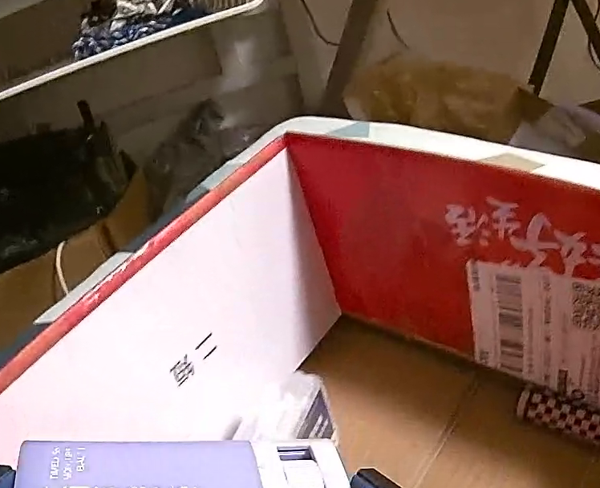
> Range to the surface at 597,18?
roughly 1.433 m
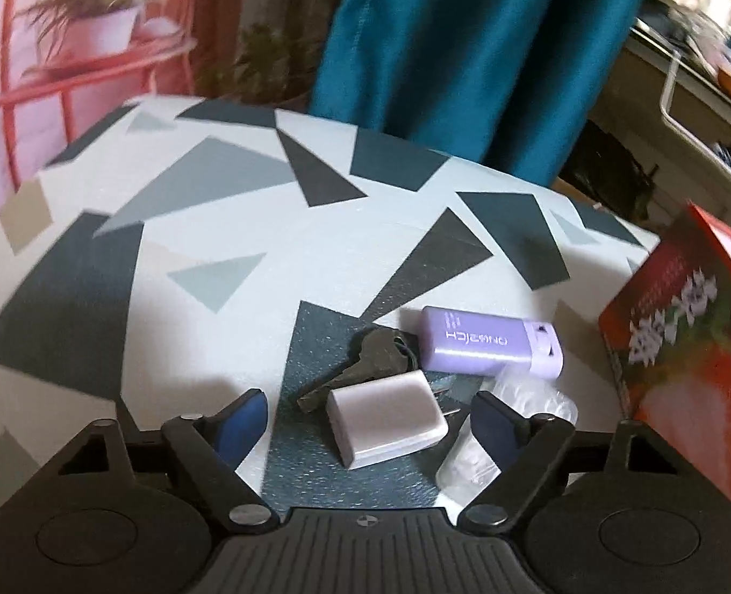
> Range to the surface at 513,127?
roughly 0.446 m
